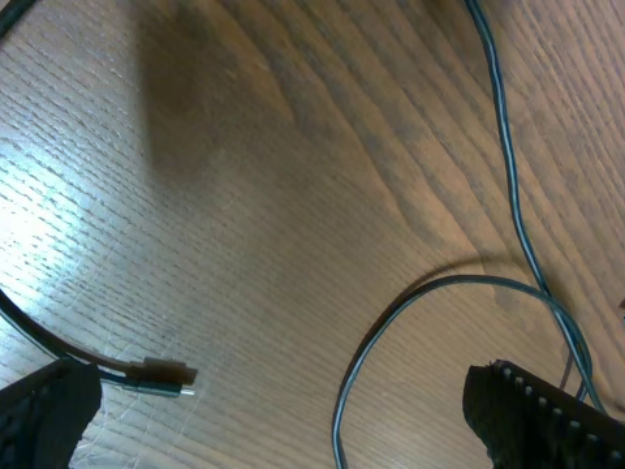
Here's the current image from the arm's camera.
Question: How far away does the point at [18, 433] sit from the point where this was shot? Roughly is fine.
Answer: about 3 inches

Question: Is the point at [317, 173] less than 10 inches out from the lens?
Answer: yes

Question: How much distance separates the camera from the point at [124, 97]? Roughly is fine.
Answer: about 6 inches

